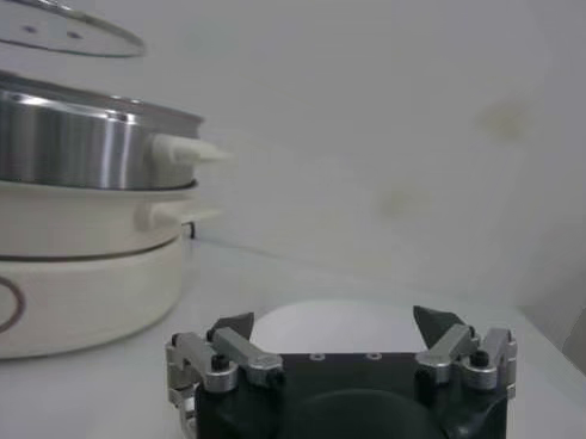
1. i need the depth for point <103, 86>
77 centimeters
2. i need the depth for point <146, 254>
38 centimeters
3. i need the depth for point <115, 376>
34 centimeters
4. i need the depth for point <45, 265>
32 centimeters
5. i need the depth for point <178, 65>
74 centimeters
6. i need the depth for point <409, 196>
69 centimeters
